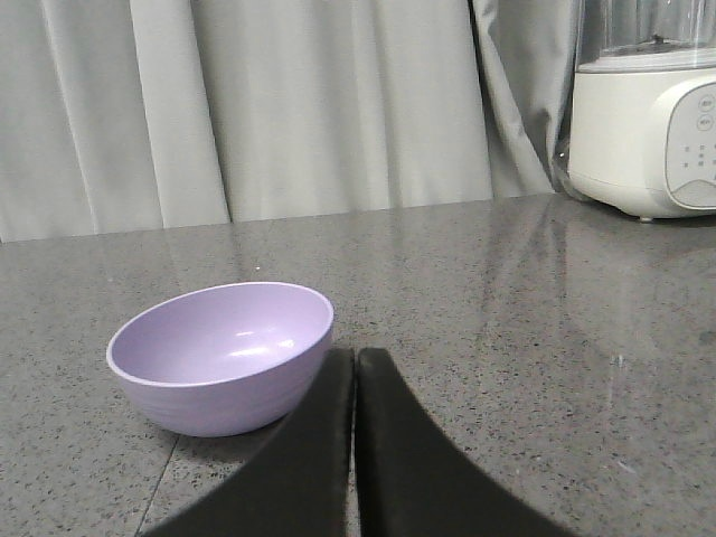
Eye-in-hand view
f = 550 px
Comparing point (x=222, y=360) and the white appliance located at (x=648, y=124), the more distant object is the white appliance located at (x=648, y=124).
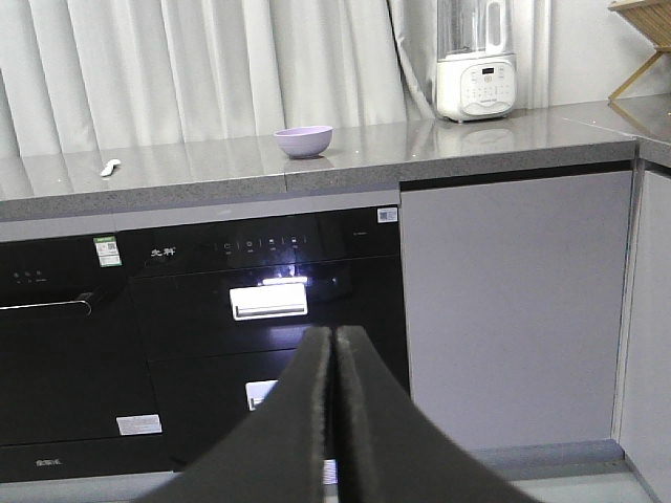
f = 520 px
Comparing the wooden rack located at (x=645, y=25) and the bowl located at (x=302, y=141), the more distant object is the wooden rack.
